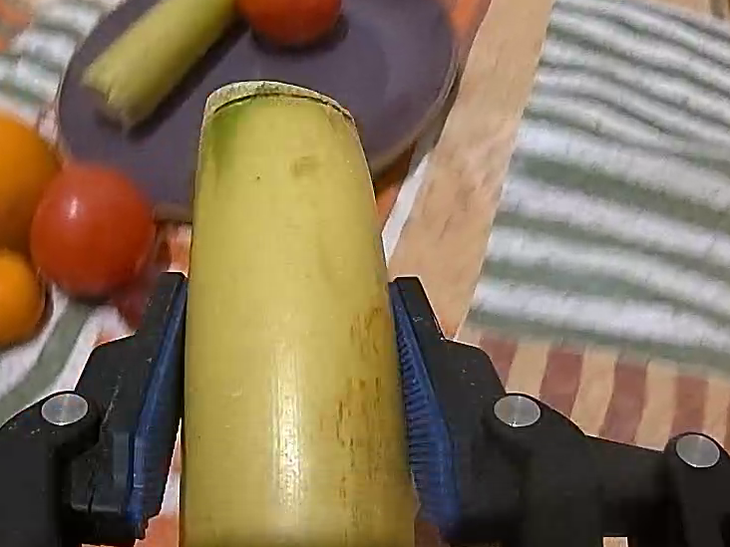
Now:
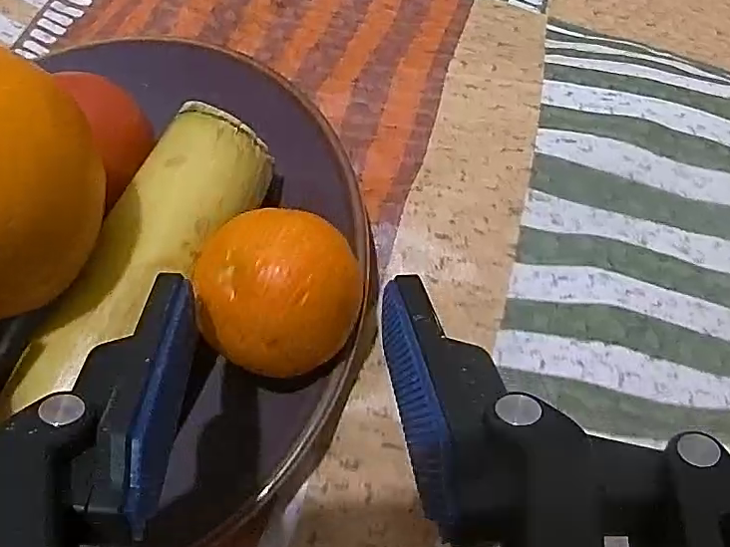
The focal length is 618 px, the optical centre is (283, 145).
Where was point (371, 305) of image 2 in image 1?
[458, 75]
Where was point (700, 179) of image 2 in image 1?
[651, 47]
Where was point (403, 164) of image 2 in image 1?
[472, 21]
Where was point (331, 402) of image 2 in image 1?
[443, 102]
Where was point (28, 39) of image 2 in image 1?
out of view
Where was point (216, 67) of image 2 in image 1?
out of view
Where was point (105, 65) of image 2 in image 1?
out of view
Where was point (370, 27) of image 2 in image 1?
out of view
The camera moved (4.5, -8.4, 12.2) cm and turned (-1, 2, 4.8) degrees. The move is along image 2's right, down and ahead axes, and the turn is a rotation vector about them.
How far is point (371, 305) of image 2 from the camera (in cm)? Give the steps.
Same point in image 1: (458, 75)
Lens distortion: small
Without the rotation = (458, 75) rotated by (1, -2, -4.8) degrees = (428, 51)
Shift in y = 51 - 305 = -254 px
Pixels from centre = 51 - 145 = -94 px
Depth = (focal length · move down - pixels from centre · move ahead) / shift = (618 · (-8.4) - (-94) · 12.2) / (-254) = (-5191.2 - (-1146.8)) / (-254) = -4044.4 / (-254) = 15.9 cm
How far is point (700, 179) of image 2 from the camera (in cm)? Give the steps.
Same point in image 1: (651, 47)
Lens distortion: too large to triangulate
Depth ≈ 16.7 cm
